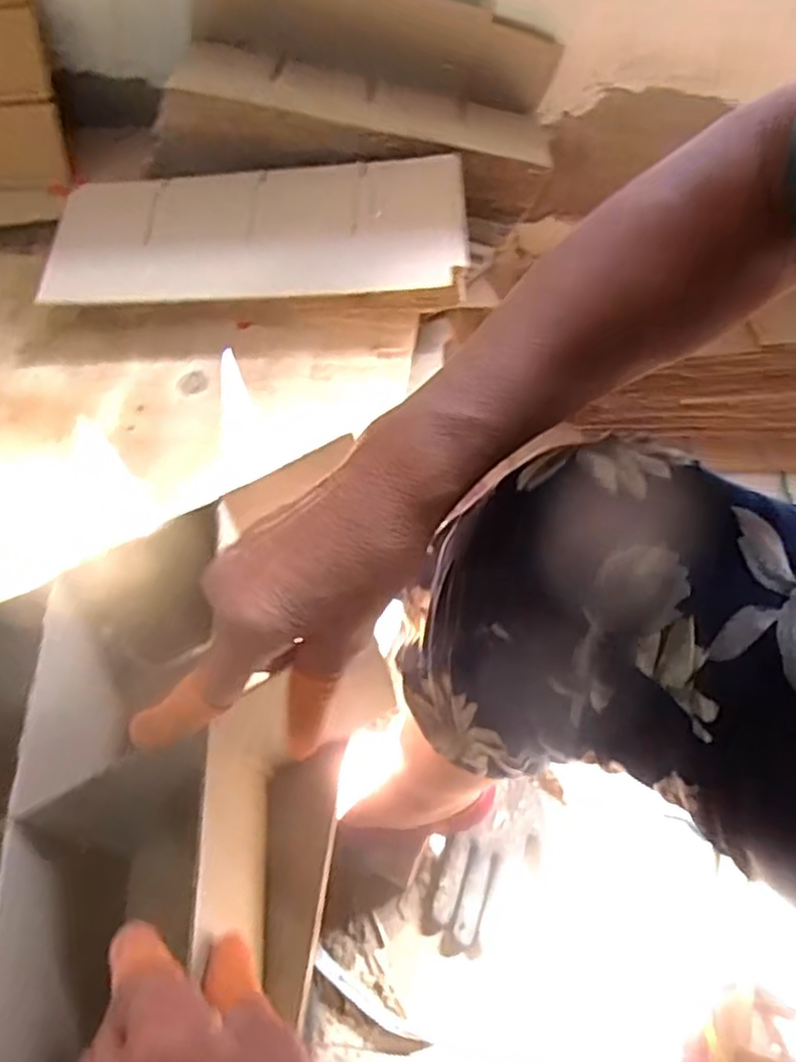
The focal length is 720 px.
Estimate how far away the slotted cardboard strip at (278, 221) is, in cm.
62.0
